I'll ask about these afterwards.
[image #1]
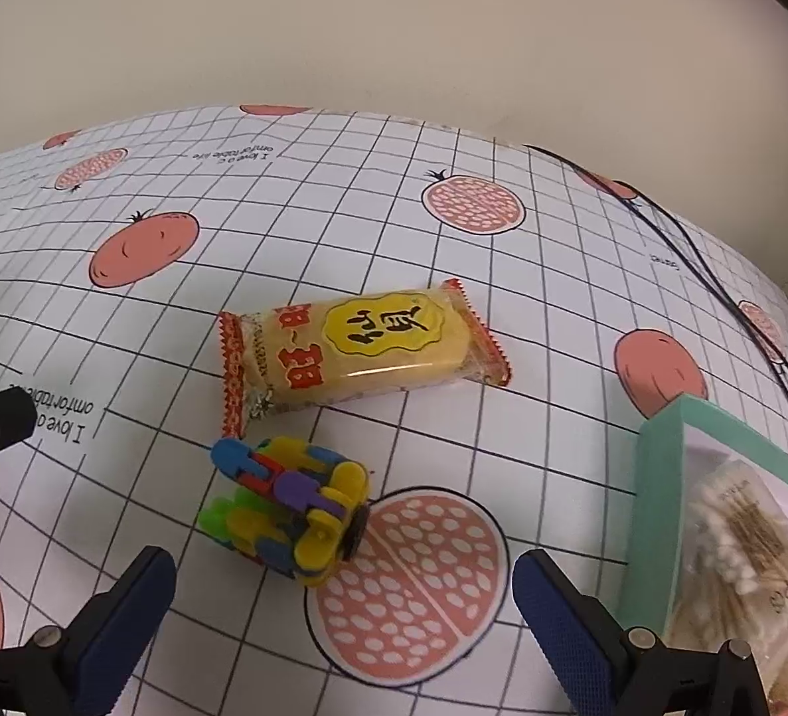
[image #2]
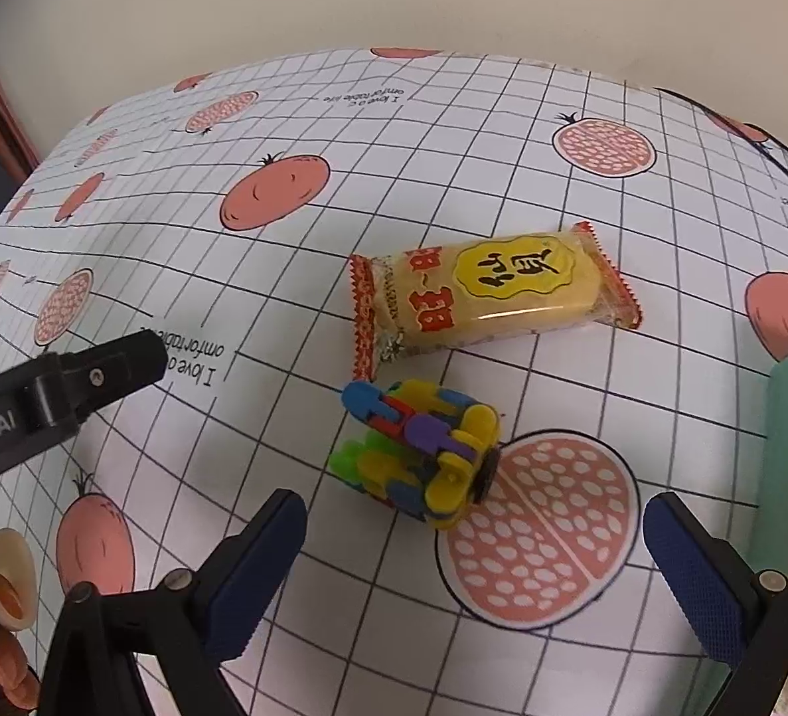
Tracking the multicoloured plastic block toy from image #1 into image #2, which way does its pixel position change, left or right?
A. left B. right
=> B
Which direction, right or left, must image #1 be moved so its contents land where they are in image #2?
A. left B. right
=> B
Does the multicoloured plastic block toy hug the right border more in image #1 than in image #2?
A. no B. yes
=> A
